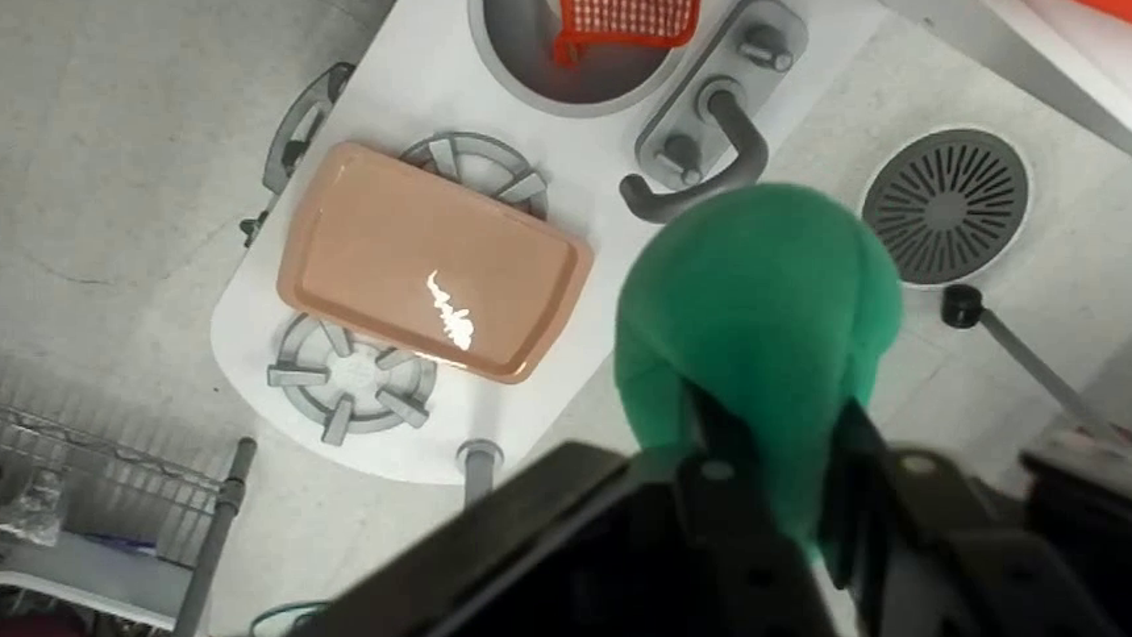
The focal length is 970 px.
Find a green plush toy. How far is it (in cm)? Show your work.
Position in the image: (761, 287)
Edge pixels: (616, 313), (872, 392)
Span in pixels = sqrt((872 - 616)^2 + (392 - 313)^2) = 268 px
Real span ≈ 4.4 cm
Distance = focal length * real span / span in pixels = 970 * 4.4 / 268 = 15.9 cm
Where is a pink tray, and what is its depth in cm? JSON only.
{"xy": [431, 254], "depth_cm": 73.9}
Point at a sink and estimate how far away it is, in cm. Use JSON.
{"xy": [516, 1], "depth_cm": 69.1}
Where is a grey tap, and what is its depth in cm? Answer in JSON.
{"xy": [725, 127], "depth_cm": 66.0}
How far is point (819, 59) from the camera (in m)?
0.712
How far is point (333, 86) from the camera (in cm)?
74.4
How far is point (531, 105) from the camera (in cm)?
71.2
